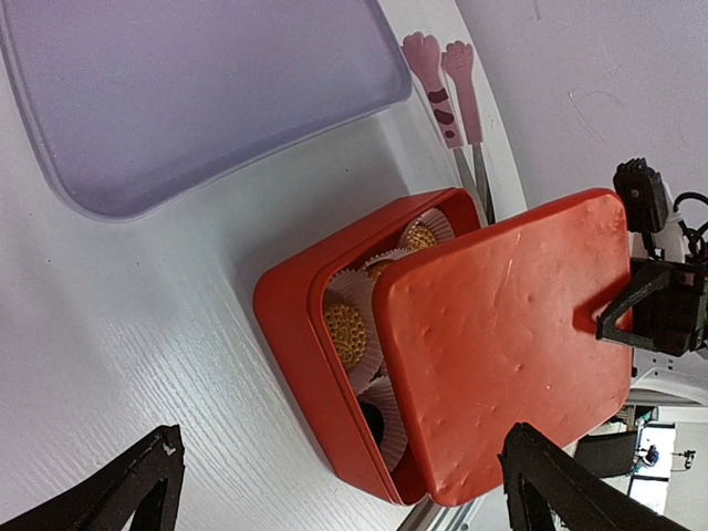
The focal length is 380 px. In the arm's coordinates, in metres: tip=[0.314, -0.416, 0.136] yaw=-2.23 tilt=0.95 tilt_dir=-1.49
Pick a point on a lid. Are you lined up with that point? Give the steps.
Lid: pixel (485, 321)
Spot straight below the gripper: (174, 382)
Offset right in the picture ~ 0.122 m
Offset up in the picture ~ 0.034 m
Picture right, in the arm's axes = (cos(yaw), sin(yaw)) = (cos(-2.23), sin(-2.23)) = (-0.612, -0.790)
Picture up, in the arm's axes = (-sin(yaw), cos(yaw)) = (0.790, -0.612)
Move = offset right * picture right + offset up * picture up = 0.122 * (-0.612, -0.790) + 0.034 * (0.790, -0.612) = (-0.048, -0.117) m
Goal = tip + move = (0.314, -0.416) + (-0.048, -0.117) = (0.266, -0.533) m
Distance to move = sqrt((-0.048)**2 + (-0.117)**2) = 0.126 m
Lined up (within 0.02 m)? 0.126 >= 0.02, so no
